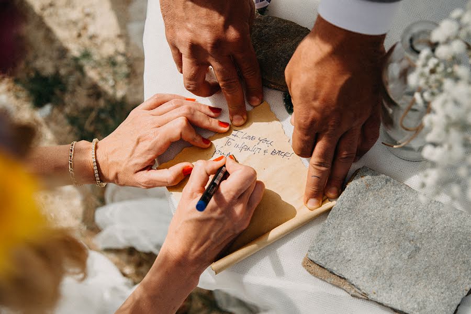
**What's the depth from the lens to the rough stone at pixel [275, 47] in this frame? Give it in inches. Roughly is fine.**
In this image, the depth of the rough stone at pixel [275, 47] is roughly 24 inches.

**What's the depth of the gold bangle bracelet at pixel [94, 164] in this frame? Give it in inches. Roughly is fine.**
In this image, the depth of the gold bangle bracelet at pixel [94, 164] is roughly 25 inches.

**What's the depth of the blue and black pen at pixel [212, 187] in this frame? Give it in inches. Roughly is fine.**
In this image, the depth of the blue and black pen at pixel [212, 187] is roughly 21 inches.

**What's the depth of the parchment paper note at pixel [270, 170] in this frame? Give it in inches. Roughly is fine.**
In this image, the depth of the parchment paper note at pixel [270, 170] is roughly 23 inches.

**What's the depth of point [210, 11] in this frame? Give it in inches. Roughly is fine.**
In this image, the depth of point [210, 11] is roughly 22 inches.

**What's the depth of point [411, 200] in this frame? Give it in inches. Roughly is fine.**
In this image, the depth of point [411, 200] is roughly 21 inches.

